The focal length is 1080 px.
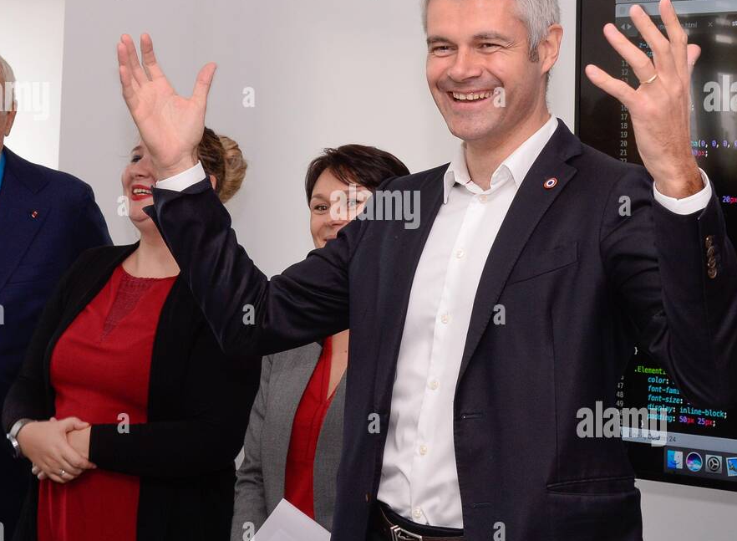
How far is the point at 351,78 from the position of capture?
360 cm

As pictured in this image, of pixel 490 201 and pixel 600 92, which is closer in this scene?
pixel 490 201

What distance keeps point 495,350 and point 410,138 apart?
76.3 inches

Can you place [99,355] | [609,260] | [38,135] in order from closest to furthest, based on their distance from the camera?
[609,260] < [99,355] < [38,135]

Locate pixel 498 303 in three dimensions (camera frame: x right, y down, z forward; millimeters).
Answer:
(192, 49, 1590)

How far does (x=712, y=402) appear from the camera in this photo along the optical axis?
1419mm

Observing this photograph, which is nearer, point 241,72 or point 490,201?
point 490,201

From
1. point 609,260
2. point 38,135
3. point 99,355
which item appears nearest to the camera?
point 609,260

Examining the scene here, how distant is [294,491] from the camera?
92.2 inches

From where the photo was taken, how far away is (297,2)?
3.73 meters

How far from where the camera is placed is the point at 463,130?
1667 millimetres

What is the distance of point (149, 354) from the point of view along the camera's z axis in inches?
96.1

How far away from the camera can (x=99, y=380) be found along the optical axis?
2460 millimetres

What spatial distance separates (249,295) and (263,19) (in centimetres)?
221

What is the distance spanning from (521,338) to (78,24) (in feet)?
7.91

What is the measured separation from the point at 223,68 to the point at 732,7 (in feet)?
6.50

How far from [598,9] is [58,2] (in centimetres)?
181

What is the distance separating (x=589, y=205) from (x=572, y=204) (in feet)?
0.09

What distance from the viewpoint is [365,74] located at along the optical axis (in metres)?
3.56

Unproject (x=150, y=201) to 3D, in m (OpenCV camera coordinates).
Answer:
(-0.54, -0.17, 2.66)

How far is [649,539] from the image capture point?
2884 millimetres

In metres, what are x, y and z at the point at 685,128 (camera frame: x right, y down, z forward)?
(0.40, -0.18, 1.36)

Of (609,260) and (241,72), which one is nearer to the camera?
(609,260)
